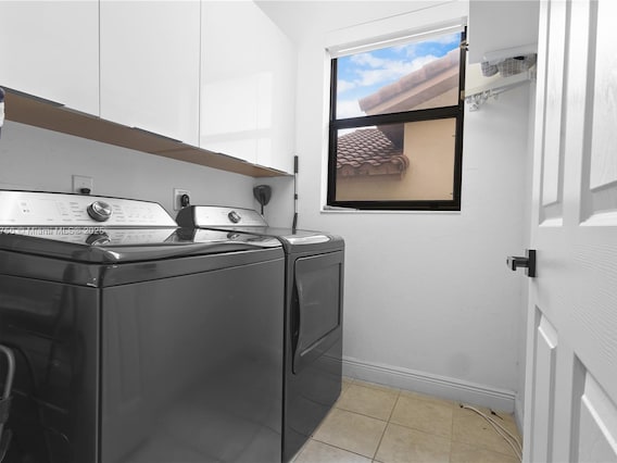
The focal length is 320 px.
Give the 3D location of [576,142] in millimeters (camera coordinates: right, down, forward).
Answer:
(464, -153, 554)

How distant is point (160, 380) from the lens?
82 cm

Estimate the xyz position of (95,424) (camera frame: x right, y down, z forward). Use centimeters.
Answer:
(-45, 41, 69)

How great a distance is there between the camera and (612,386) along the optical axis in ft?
1.21

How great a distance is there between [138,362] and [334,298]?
49.8 inches

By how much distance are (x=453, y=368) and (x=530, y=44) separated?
1825mm

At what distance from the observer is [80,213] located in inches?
50.9

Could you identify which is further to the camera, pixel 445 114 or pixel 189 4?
pixel 445 114

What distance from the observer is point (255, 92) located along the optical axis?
1.99 meters

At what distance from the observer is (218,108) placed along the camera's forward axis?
67.5 inches

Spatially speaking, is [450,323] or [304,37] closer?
[450,323]

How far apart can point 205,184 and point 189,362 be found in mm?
1440

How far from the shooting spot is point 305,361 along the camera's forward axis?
1.55 m

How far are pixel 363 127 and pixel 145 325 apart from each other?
2135mm

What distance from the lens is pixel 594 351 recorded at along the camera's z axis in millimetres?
428

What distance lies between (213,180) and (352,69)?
1392 millimetres

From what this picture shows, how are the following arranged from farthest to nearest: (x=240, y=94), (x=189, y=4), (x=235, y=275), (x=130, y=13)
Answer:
(x=240, y=94), (x=189, y=4), (x=130, y=13), (x=235, y=275)

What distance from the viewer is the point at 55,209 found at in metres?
1.22

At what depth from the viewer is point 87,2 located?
111 centimetres

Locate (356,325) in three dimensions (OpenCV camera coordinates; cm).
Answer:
(35, 67, 232)

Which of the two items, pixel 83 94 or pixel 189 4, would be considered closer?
pixel 83 94

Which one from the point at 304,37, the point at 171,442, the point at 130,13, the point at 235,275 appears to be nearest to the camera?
the point at 171,442

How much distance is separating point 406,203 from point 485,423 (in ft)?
4.60
